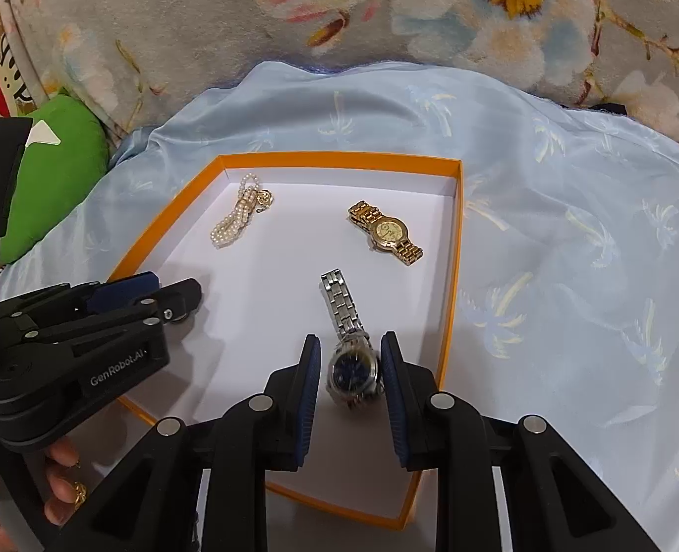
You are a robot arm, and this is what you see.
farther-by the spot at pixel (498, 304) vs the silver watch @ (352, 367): 3 centimeters
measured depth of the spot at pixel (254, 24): 25 centimeters
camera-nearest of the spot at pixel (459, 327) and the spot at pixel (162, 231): the spot at pixel (459, 327)
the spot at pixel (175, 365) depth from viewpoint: 15 centimeters
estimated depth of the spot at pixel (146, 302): 12 centimeters
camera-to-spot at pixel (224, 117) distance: 28 centimeters
